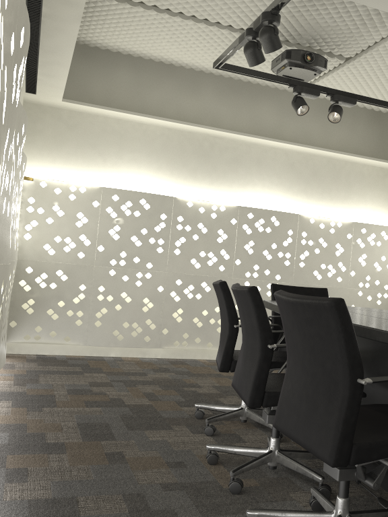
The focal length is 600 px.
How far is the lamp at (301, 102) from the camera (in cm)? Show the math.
Opposite edges: (302, 86), (302, 115)
Physical size ≈ 19.5 cm
Apparent size = 115 − 86 = 29 px
Depth = focal length × physical size / apparent size = 600 × 19.5 / 29 = 403.4 cm
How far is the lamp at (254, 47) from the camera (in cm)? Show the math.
Opposite edges: (246, 28), (257, 65)
Physical size ≈ 20.2 cm
Apparent size = √((257 − 246)² + (65 − 28)²) = 39 px
Depth = focal length × physical size / apparent size = 600 × 20.2 / 39 = 310.8 cm
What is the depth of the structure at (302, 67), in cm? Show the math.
Opposite edges: (275, 58), (326, 70)
Physical size ≈ 37.7 cm
Apparent size = √((326 − 275)² + (70 − 58)²) = 52 px
Depth = focal length × physical size / apparent size = 600 × 37.7 / 52 = 435.0 cm
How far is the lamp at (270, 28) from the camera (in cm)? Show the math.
Opposite edges: (268, 10), (269, 53)
Physical size ≈ 21.1 cm
Apparent size = √((269 − 268)² + (53 − 10)²) = 43 px
Depth = focal length × physical size / apparent size = 600 × 21.1 / 43 = 294.4 cm
